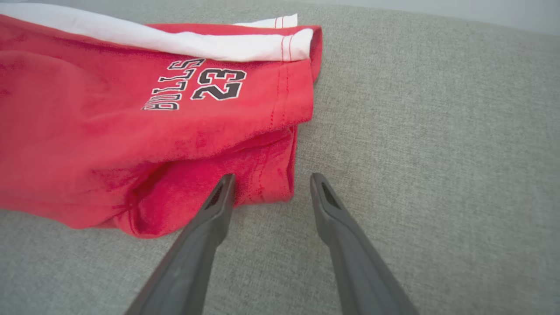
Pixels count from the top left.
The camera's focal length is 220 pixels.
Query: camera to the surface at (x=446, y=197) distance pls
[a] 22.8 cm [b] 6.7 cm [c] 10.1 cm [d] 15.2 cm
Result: c
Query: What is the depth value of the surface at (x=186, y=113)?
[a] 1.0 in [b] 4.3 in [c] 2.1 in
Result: b
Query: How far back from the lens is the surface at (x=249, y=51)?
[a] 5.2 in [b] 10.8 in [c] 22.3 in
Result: a
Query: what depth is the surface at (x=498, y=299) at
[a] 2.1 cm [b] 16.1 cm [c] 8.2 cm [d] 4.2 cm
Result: c
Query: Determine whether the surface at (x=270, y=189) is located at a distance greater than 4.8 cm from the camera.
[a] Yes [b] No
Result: a
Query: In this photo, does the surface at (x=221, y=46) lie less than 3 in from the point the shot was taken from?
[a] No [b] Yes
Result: a
